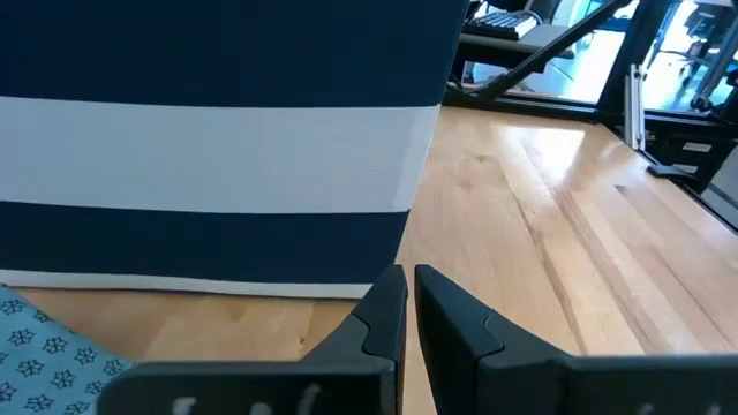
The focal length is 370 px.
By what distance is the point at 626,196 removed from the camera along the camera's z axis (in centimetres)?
44.9

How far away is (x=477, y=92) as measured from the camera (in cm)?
69.6

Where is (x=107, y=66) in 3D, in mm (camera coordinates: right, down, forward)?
(-98, -54, 137)

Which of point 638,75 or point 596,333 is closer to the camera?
point 596,333

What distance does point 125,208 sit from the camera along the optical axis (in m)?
0.186

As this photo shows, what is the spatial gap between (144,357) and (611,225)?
43.2 cm

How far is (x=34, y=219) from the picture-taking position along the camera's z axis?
190 millimetres

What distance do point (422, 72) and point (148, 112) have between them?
0.364 feet

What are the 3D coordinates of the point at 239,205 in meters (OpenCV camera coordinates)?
(-0.066, -0.003, 0.187)

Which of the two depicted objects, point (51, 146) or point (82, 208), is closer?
point (51, 146)

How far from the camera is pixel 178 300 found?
0.858 ft

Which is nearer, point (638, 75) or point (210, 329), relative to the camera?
point (210, 329)

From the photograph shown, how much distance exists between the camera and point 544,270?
12.67 inches

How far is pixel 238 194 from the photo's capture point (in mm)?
182

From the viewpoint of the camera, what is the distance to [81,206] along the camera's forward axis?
0.184 meters

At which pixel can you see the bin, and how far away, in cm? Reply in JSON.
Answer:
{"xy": [208, 137], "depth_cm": 15.9}

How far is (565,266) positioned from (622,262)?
6.0 cm

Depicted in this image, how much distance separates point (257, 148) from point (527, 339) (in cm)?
13.5
